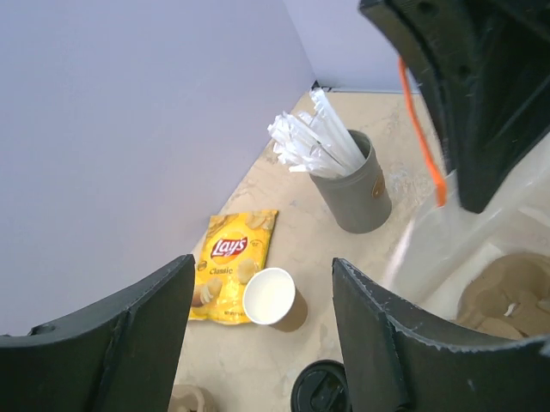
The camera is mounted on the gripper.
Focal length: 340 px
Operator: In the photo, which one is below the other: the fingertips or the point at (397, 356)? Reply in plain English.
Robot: The point at (397, 356) appears below the fingertips in the photo.
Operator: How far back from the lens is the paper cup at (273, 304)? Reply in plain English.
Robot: Judging by eye, the paper cup at (273, 304) is 49.7cm from the camera.
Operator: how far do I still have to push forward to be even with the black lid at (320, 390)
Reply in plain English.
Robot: To be level with the black lid at (320, 390), the gripper must still advance 1.9cm.
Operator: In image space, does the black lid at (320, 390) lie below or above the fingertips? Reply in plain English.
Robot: In the camera image, the black lid at (320, 390) is below the fingertips.
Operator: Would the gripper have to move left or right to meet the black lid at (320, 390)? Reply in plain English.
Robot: Relative to the gripper, the black lid at (320, 390) is on the right.
